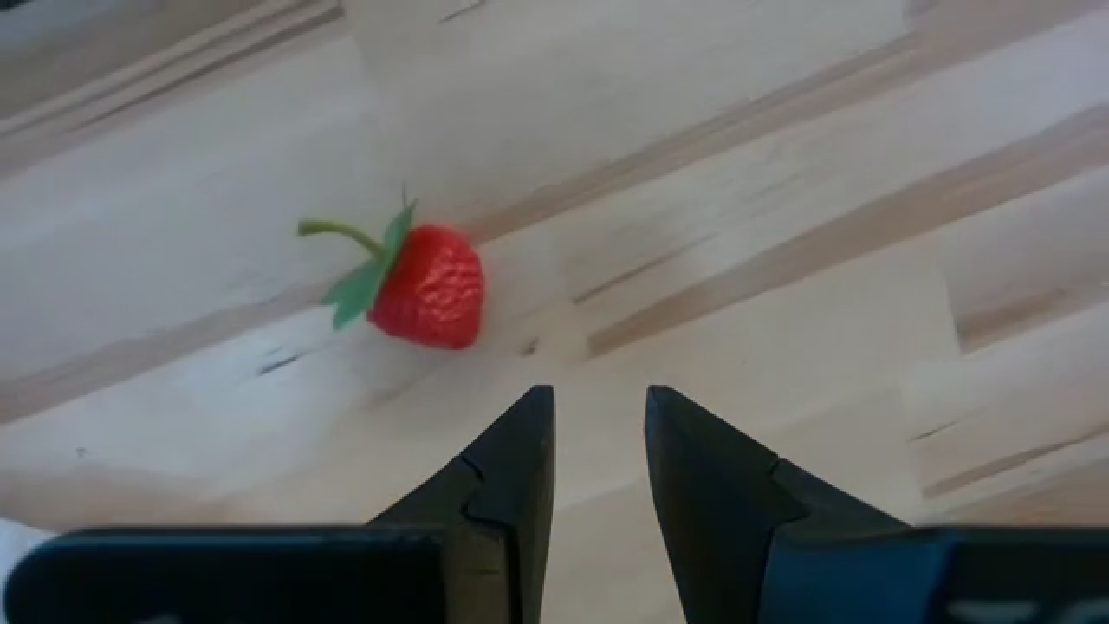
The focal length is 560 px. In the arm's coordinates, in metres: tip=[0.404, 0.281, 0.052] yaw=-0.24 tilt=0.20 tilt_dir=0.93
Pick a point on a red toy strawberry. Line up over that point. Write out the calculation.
Red toy strawberry: at (418, 285)
Spot straight below the gripper: (576, 345)
Offset right in the image ≈ -0.042 m
Offset up in the image ≈ 0.022 m
Image right, in the arm's axes = (cos(yaw), sin(yaw)) = (cos(-0.24), sin(-0.24)) = (0.971, -0.238)
Image up, in the arm's axes = (-sin(yaw), cos(yaw)) = (0.238, 0.971)
Move = offset right · image right + offset up · image up = -0.042 · (0.971, -0.238) + 0.022 · (0.238, 0.971) = (-0.036, 0.031) m
Target = tip + move = (0.404, 0.281) + (-0.036, 0.031) = (0.368, 0.312) m
Distance to move = √((-0.036)² + 0.031²) = 0.048 m
Already lined up (within 0.02 m)? 0.048 ≥ 0.02, so no
